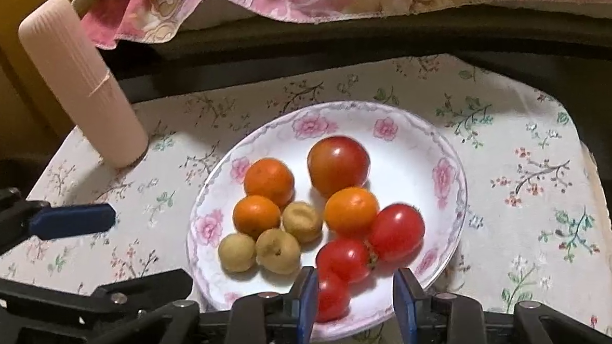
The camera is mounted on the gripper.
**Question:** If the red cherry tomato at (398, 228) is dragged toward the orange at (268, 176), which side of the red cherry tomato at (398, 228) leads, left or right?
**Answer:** Left.

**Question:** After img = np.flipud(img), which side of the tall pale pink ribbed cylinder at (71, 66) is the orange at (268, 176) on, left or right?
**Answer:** Right.

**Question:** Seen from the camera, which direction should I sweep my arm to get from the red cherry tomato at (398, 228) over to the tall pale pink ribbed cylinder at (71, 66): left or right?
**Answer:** Left.

